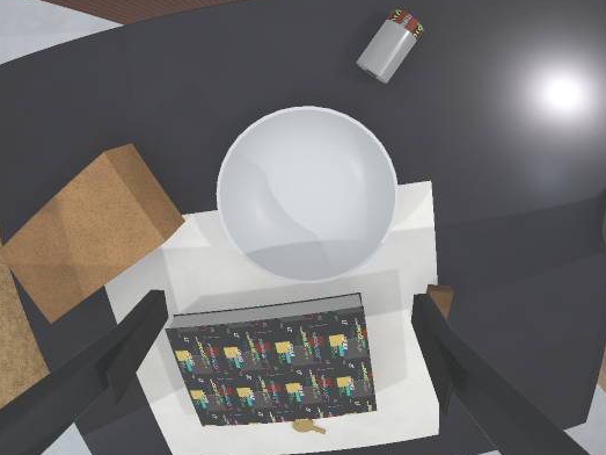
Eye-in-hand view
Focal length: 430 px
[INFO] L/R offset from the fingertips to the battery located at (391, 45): 3 inches to the right
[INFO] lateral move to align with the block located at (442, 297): 5 inches to the right
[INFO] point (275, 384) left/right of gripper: left
